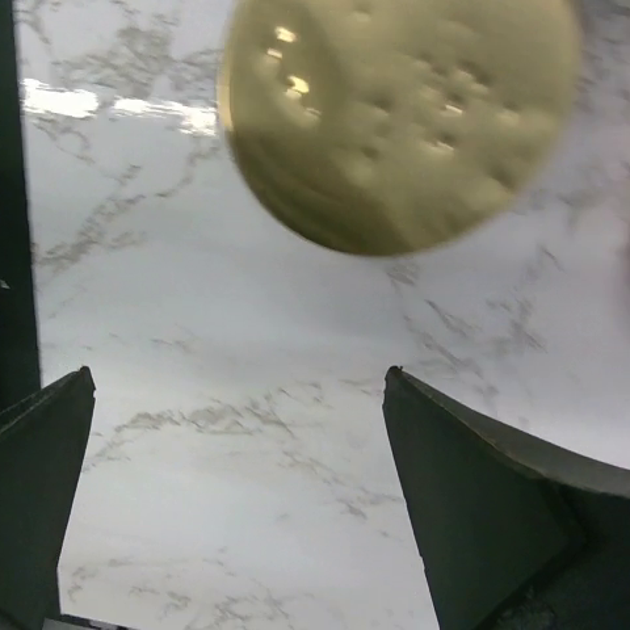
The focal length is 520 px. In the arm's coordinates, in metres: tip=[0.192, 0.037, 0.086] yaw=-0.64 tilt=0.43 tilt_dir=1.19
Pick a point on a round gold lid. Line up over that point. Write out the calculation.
Round gold lid: at (390, 124)
Going straight down, the gripper lands at: (260, 282)
Error right in the image ≈ 0.037 m
Error up in the image ≈ 0.071 m
Image right, in the arm's axes = (cos(yaw), sin(yaw)) = (cos(-0.64), sin(-0.64)) = (0.802, -0.597)
Image up, in the arm's axes = (-sin(yaw), cos(yaw)) = (0.597, 0.802)
Move = error right × image right + error up × image up = 0.037 × (0.802, -0.597) + 0.071 × (0.597, 0.802) = (0.072, 0.035) m
Goal = tip + move = (0.192, 0.037) + (0.072, 0.035) = (0.264, 0.072) m
Length of the move = √(0.072² + 0.035²) = 0.080 m
Already lined up (within 0.02 m)? 0.080 ≥ 0.02, so no
